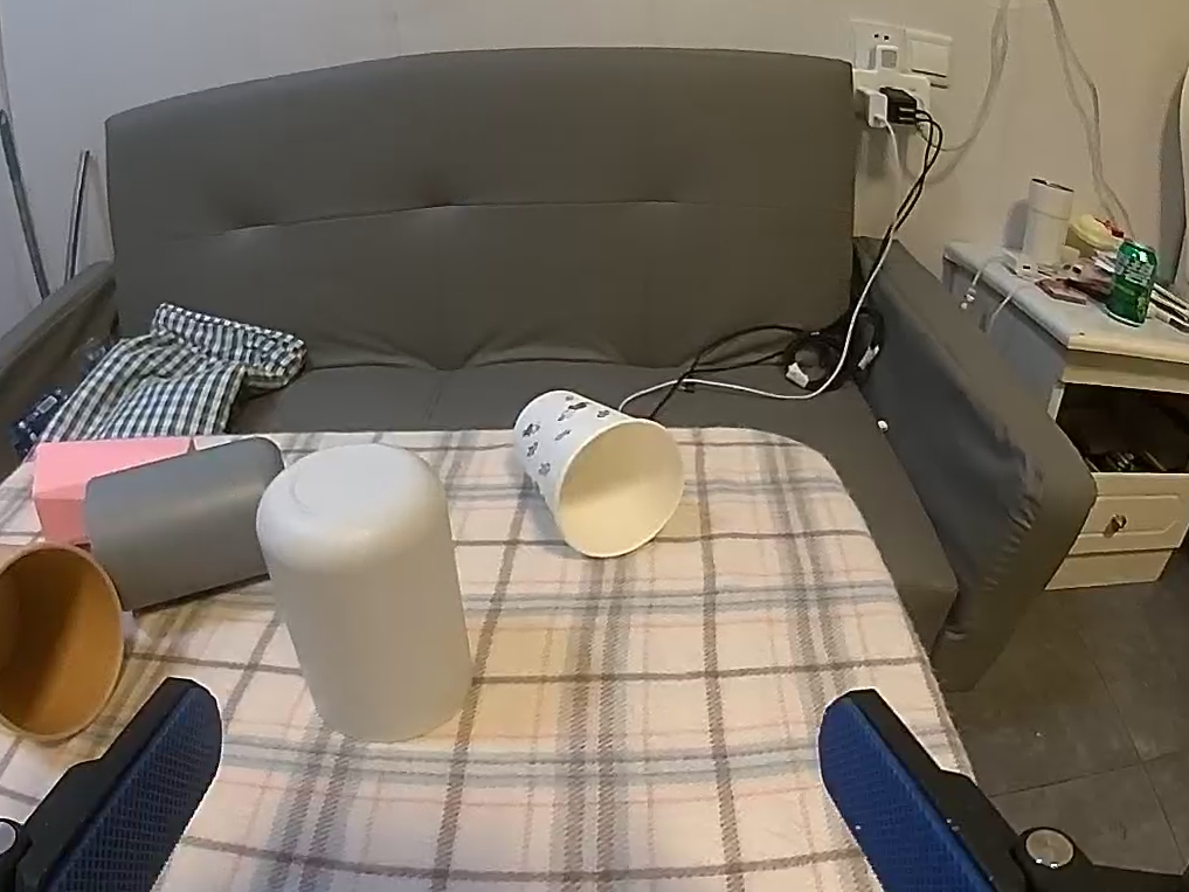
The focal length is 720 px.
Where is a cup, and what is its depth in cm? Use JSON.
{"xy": [612, 478], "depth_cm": 36.0}
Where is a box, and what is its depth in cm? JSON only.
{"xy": [66, 468], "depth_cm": 34.6}
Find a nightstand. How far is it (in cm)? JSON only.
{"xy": [1143, 447], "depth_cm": 93.3}
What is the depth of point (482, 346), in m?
1.015
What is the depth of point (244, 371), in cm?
92.6
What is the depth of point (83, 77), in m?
0.944
